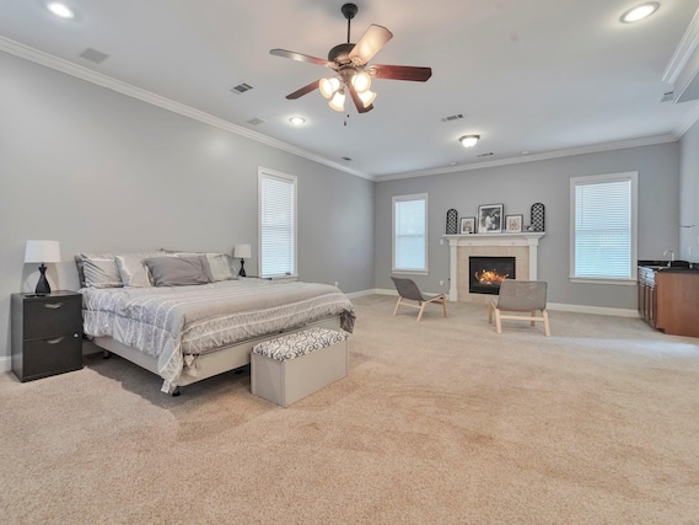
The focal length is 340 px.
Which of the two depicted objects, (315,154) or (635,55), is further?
(315,154)

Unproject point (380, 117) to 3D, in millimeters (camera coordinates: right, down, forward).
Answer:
(415, -2005, 4785)

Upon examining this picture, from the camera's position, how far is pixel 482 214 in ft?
23.9

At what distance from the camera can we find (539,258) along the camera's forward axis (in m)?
6.74

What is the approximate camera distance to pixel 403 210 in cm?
827

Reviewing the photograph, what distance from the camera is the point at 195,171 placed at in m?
4.56

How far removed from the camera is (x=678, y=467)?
186 centimetres

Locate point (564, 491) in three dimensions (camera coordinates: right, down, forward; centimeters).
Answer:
(100, 107, 166)

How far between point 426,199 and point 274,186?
3725mm

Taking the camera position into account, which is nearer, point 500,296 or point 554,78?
point 554,78

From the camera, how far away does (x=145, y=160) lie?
402cm

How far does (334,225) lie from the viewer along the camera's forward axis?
7.16 meters

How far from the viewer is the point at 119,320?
281 cm

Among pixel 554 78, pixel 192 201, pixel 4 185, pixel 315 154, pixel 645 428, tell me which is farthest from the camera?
pixel 315 154

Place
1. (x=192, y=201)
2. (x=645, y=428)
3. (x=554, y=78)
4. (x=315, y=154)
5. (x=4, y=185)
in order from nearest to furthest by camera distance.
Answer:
(x=645, y=428), (x=4, y=185), (x=554, y=78), (x=192, y=201), (x=315, y=154)

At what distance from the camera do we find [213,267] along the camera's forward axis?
429 cm

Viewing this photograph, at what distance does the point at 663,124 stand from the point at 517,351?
416cm

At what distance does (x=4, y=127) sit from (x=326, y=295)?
10.9 ft

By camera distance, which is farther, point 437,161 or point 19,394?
point 437,161

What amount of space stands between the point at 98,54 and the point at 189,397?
3279 mm

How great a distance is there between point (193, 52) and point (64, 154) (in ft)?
5.49

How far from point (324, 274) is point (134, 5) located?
197 inches

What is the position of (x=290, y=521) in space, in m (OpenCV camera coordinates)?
(-0.25, 1.07, 1.42)
